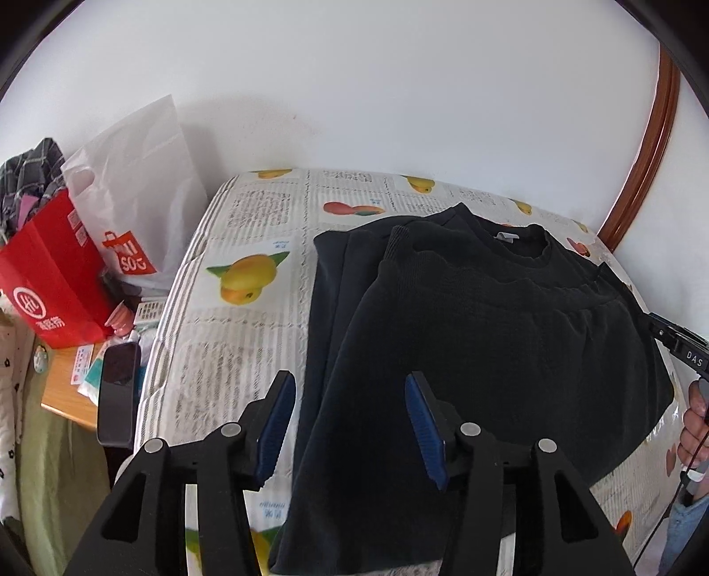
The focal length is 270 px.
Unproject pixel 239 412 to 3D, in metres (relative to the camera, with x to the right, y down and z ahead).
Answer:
(-0.079, 0.077, 0.173)

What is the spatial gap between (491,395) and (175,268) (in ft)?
1.465

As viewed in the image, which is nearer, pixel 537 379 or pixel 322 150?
pixel 537 379

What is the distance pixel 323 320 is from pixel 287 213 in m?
0.176

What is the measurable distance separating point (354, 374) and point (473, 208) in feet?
1.194

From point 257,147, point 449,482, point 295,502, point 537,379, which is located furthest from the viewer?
point 257,147

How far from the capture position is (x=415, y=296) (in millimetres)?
212

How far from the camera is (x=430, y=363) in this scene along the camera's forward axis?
0.186 metres

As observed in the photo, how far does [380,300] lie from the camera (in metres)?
0.203

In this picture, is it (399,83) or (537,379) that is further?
(399,83)

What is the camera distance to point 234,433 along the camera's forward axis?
7.1cm

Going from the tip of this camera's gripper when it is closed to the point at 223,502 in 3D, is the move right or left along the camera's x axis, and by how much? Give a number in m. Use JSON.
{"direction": "left", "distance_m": 0.029}

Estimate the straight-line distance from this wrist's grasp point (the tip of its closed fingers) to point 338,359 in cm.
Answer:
4.7

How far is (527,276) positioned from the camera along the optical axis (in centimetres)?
28.6

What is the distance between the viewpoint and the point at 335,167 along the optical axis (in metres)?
0.418

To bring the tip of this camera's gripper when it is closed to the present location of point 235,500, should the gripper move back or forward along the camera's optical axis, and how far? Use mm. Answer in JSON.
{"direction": "back", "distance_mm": 83}

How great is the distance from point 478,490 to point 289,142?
0.465 meters

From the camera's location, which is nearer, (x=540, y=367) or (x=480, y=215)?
(x=540, y=367)

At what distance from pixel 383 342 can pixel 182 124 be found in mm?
457

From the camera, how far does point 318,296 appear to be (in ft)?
0.730

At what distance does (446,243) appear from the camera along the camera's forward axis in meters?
0.290

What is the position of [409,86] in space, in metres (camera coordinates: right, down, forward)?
(0.091, -0.336, 0.314)

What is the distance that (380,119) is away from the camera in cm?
35.8

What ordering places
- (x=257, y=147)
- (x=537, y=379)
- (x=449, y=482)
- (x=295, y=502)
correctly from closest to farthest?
(x=449, y=482) < (x=295, y=502) < (x=537, y=379) < (x=257, y=147)

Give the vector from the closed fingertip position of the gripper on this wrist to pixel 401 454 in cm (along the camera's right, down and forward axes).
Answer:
(3.1, 5.4, 1.3)

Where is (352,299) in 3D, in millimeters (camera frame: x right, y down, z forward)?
(1, -4, 211)

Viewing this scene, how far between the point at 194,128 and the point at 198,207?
0.462ft
